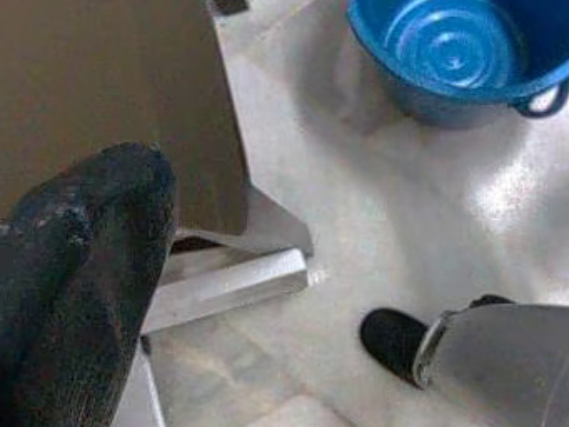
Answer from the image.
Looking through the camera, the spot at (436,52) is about 32.2 inches away.
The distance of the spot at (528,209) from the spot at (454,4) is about 10.7 inches.
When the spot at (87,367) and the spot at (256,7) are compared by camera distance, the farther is the spot at (256,7).
